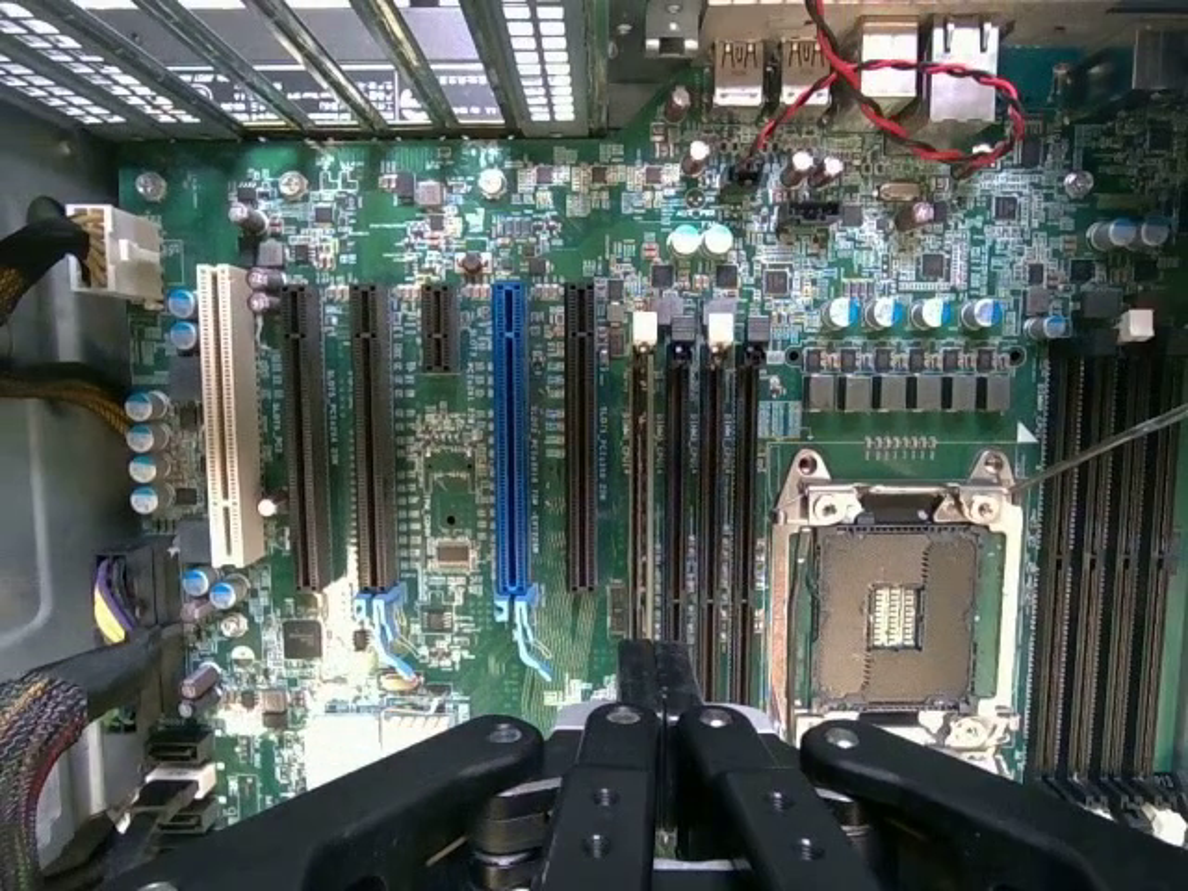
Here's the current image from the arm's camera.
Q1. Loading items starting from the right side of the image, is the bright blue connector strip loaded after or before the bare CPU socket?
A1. after

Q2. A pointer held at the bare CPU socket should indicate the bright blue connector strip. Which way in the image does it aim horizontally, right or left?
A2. left

